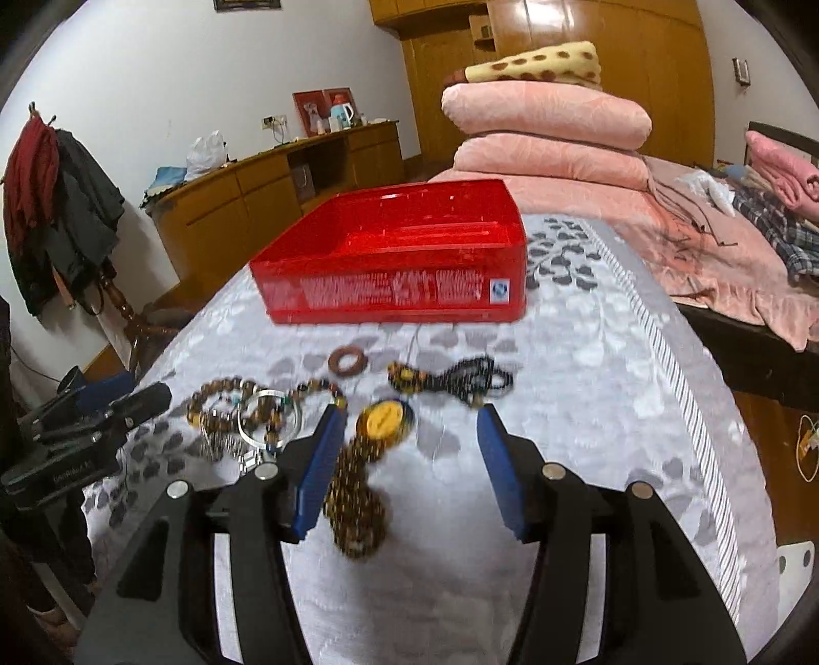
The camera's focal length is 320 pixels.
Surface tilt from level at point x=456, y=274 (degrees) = 90
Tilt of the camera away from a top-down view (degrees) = 52
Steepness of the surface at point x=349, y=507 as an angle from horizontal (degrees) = 9
